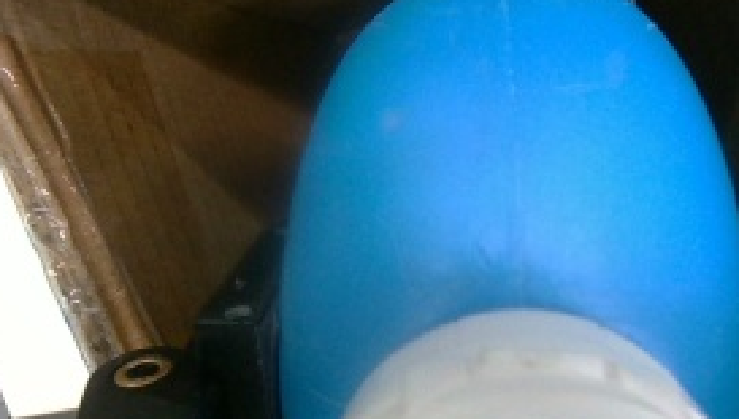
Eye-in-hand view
Which is the more faraway one, point x=250, y=55 or point x=66, y=244?
A) point x=66, y=244 B) point x=250, y=55
=> B) point x=250, y=55
Could you estimate how far point x=226, y=31 is from the camera?
A) 12 cm B) 8 cm C) 5 cm
=> A) 12 cm
Distance from point x=466, y=304 to point x=66, y=244?
A) 5 cm B) 20 cm C) 2 cm D) 10 cm
=> A) 5 cm
